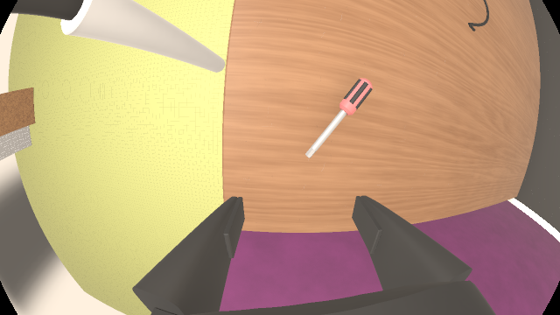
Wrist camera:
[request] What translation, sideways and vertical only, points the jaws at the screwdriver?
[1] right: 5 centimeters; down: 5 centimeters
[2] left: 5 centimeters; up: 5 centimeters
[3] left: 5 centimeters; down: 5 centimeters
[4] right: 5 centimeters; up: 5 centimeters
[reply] [4] right: 5 centimeters; up: 5 centimeters
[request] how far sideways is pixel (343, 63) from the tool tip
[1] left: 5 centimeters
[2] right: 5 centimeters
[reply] [2] right: 5 centimeters
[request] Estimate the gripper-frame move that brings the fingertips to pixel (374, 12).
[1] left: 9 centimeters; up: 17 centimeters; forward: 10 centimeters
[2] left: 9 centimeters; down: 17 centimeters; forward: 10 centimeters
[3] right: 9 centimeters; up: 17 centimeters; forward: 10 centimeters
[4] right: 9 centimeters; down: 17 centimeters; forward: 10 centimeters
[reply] [3] right: 9 centimeters; up: 17 centimeters; forward: 10 centimeters
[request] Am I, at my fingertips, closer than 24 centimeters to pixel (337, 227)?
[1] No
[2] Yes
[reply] [2] Yes
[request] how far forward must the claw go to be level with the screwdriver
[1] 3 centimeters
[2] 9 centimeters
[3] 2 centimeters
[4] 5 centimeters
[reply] [2] 9 centimeters
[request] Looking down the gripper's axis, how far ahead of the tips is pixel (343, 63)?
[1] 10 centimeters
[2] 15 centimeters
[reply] [1] 10 centimeters
